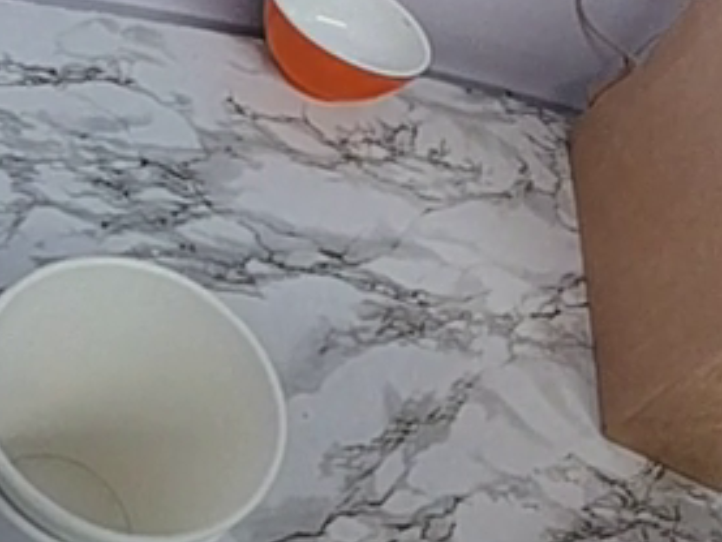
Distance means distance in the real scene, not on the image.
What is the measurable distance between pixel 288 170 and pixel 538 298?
18.3 cm

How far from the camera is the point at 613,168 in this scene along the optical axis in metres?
0.646

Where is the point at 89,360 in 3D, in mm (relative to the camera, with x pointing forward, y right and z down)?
(265, -84, 27)

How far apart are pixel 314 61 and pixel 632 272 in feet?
0.803

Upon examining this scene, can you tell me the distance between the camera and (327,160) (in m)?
0.546

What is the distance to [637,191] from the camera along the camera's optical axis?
0.601 meters

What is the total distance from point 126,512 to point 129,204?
18.3cm

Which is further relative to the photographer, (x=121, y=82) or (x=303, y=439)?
(x=121, y=82)

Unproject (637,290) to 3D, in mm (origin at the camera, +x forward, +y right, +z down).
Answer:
(550, 177, 9)

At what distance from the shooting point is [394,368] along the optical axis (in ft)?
1.516

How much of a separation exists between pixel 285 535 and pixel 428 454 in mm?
99

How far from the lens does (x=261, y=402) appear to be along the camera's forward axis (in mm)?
248

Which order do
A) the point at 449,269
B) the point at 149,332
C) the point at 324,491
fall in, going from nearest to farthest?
1. the point at 149,332
2. the point at 324,491
3. the point at 449,269

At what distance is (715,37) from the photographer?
587 mm

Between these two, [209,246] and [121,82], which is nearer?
[209,246]

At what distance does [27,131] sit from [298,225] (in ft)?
0.517

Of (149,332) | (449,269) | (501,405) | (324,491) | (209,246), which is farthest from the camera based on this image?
(449,269)

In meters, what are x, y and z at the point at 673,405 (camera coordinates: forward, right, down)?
(0.490, 0.184, 0.074)

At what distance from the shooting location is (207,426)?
10.29 inches

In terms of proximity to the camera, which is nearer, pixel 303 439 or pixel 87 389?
pixel 87 389

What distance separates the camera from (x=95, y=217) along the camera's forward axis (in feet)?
1.390

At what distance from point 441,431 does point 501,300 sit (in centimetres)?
12.5

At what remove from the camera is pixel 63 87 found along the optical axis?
47.1cm
